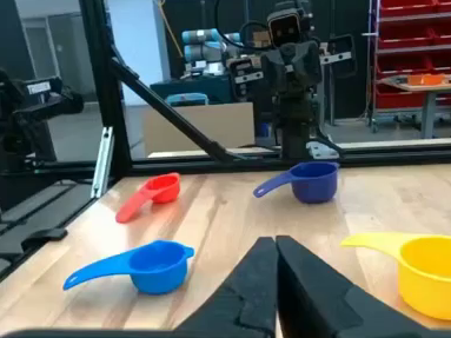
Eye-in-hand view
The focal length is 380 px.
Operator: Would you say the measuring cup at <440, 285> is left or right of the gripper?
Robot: Right.
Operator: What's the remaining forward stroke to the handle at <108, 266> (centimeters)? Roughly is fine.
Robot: 25cm.
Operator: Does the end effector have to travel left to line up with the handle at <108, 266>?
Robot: Yes.
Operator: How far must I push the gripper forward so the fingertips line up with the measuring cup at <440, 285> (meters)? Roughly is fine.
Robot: 0.17m.
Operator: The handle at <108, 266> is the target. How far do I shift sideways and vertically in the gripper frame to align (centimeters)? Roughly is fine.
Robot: Left 15cm, down 17cm.
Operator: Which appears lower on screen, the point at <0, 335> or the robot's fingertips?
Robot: The point at <0, 335>.
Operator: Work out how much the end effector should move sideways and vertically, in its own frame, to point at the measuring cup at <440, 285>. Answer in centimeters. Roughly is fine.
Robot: Right 16cm, down 13cm.
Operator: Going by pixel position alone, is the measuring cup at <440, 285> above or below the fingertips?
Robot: Below.
